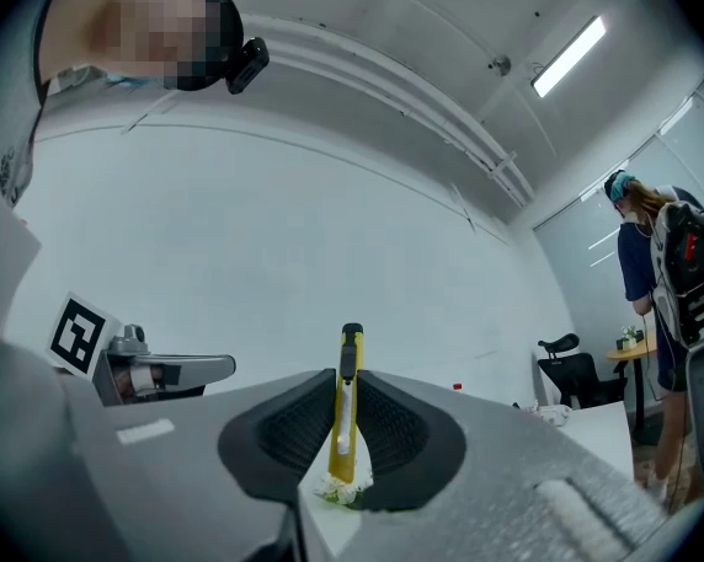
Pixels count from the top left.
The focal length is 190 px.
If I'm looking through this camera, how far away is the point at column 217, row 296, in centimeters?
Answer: 44.0 cm.
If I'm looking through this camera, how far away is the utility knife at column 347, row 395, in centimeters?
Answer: 9.3 cm.
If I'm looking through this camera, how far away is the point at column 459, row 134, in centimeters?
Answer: 121.0 cm.
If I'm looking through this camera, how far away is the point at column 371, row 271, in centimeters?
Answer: 70.6 cm.
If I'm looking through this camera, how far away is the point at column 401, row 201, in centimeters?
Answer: 103.5 cm.
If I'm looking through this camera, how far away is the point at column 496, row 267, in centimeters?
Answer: 129.9 cm.
